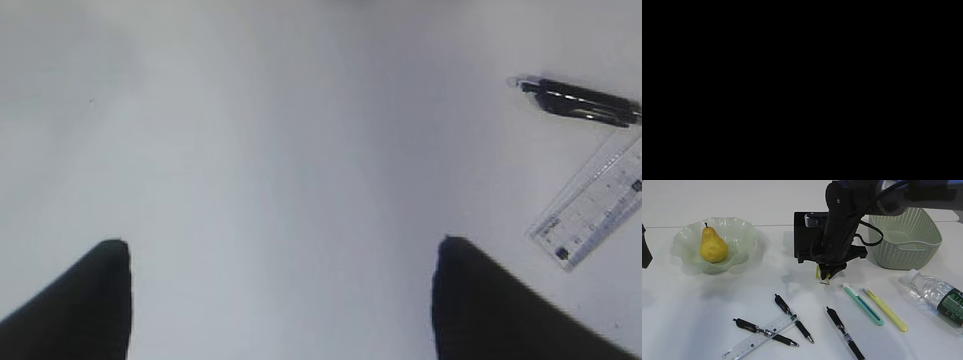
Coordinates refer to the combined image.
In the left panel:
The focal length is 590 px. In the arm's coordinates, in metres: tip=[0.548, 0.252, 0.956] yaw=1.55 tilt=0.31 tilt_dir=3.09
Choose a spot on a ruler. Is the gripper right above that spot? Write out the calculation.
Ruler: at (604, 205)
Going straight down, the gripper lands at: (274, 167)
Error right in the image: about 0.169 m
Error up in the image: about -0.018 m
Image right, in the arm's axes = (cos(yaw), sin(yaw)) = (cos(1.55), sin(1.55)) = (0.021, 1.000)
Image up, in the arm's axes = (-sin(yaw), cos(yaw)) = (-1.000, 0.021)
Move = error right * image right + error up * image up = 0.169 * (0.021, 1.000) + (-0.018) * (-1.000, 0.021) = (0.022, 0.169) m
Target = tip + move = (0.548, 0.252) + (0.022, 0.169) = (0.570, 0.421) m
Distance to move = sqrt(0.022^2 + 0.169^2) = 0.170 m
Lined up (within 0.02 m)? 0.170 >= 0.02, so no
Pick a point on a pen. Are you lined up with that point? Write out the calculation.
Pen: at (582, 101)
Going straight down, the gripper lands at: (274, 167)
Error right in the image: about 0.153 m
Error up in the image: about 0.035 m
Image right, in the arm's axes = (cos(yaw), sin(yaw)) = (cos(1.55), sin(1.55)) = (0.021, 1.000)
Image up, in the arm's axes = (-sin(yaw), cos(yaw)) = (-1.000, 0.021)
Move = error right * image right + error up * image up = 0.153 * (0.021, 1.000) + 0.035 * (-1.000, 0.021) = (-0.032, 0.154) m
Target = tip + move = (0.548, 0.252) + (-0.032, 0.154) = (0.516, 0.406) m
Distance to move = sqrt((-0.032)^2 + 0.154^2) = 0.157 m
Lined up (within 0.02 m)? 0.157 >= 0.02, so no
